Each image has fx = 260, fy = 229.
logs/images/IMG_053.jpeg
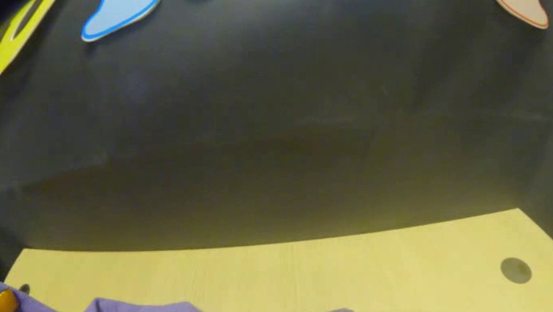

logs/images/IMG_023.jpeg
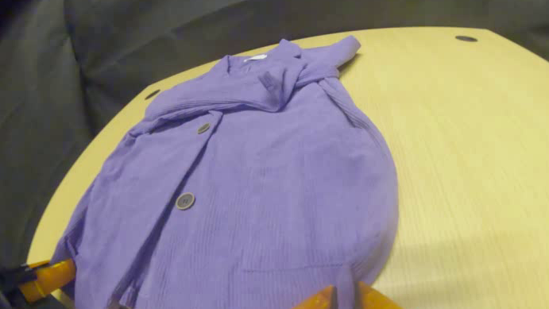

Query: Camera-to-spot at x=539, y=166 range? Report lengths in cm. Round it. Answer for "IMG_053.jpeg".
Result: 26
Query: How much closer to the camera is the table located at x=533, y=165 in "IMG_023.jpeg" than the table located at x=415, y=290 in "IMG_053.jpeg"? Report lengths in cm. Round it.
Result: 8
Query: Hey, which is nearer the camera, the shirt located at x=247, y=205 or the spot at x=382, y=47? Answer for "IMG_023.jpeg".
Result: shirt located at x=247, y=205
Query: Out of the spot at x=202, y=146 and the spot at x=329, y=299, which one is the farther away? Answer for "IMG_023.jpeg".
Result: spot at x=202, y=146
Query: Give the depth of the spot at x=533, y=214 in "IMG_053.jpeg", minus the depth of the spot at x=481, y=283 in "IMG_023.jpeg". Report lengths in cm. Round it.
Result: 19
